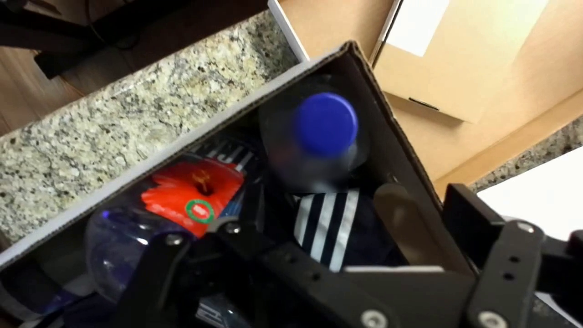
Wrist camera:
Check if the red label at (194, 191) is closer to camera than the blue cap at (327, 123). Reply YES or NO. NO.
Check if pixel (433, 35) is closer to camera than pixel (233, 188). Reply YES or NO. NO.
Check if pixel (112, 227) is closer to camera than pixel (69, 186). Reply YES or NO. YES.
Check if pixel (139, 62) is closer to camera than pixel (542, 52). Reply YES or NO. NO.
